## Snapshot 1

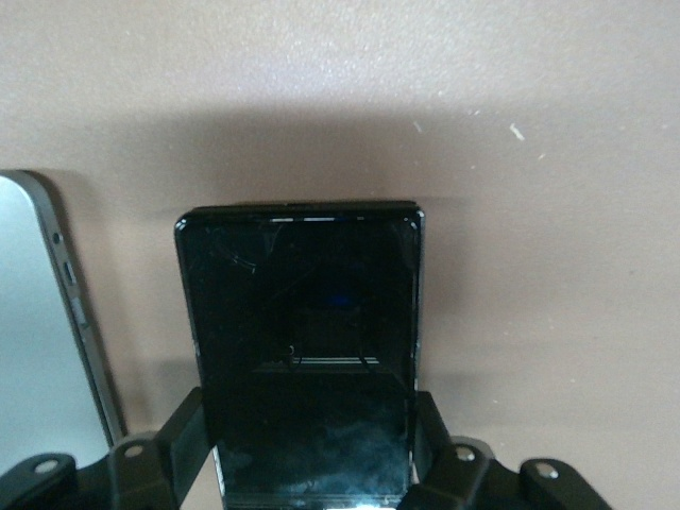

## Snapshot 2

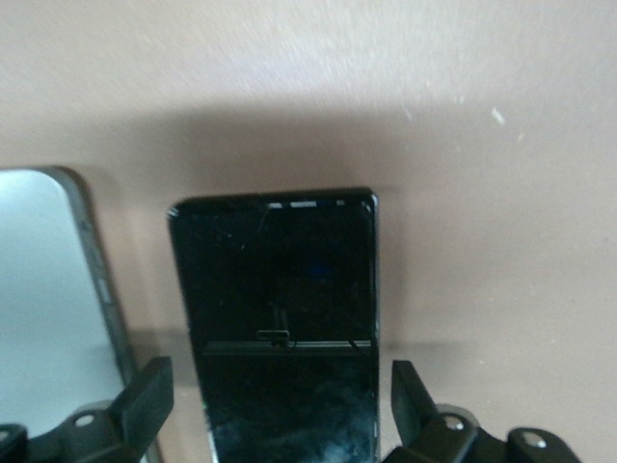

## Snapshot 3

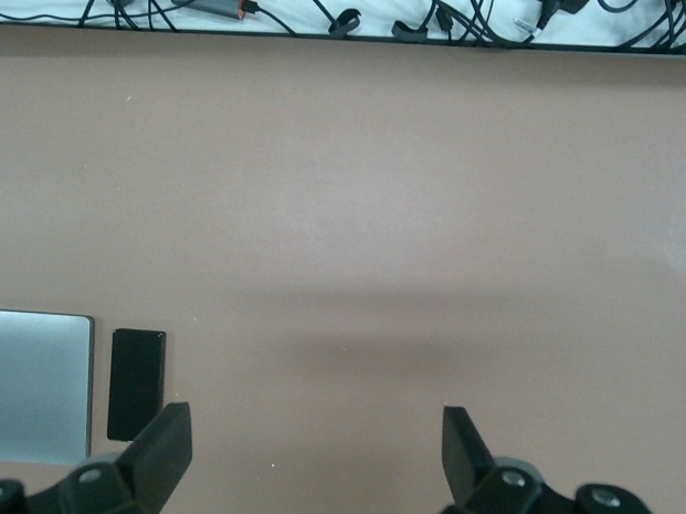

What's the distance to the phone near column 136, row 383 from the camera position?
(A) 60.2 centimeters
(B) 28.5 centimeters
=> (A) 60.2 centimeters
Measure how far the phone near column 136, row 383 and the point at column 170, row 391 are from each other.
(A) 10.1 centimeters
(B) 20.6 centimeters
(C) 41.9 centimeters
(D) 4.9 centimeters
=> (D) 4.9 centimeters
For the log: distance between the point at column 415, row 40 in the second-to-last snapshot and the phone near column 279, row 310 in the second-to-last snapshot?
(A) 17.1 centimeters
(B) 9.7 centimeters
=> (B) 9.7 centimeters
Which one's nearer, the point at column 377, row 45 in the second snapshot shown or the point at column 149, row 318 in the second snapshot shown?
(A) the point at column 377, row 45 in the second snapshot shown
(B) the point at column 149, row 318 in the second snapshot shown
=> (A) the point at column 377, row 45 in the second snapshot shown
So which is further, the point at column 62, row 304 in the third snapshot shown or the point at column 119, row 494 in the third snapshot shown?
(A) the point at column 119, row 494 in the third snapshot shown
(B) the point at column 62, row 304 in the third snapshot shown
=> (B) the point at column 62, row 304 in the third snapshot shown
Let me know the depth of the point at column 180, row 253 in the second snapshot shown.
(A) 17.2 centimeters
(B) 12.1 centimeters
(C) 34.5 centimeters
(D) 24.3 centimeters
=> (B) 12.1 centimeters
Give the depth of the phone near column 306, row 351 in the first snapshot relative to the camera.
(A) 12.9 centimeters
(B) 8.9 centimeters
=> (A) 12.9 centimeters
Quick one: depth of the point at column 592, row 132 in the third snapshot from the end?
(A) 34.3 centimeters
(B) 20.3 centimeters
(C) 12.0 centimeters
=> (C) 12.0 centimeters
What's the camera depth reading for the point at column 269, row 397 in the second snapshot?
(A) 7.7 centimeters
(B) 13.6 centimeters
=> (B) 13.6 centimeters
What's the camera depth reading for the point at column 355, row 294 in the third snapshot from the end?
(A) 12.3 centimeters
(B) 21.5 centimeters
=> (A) 12.3 centimeters
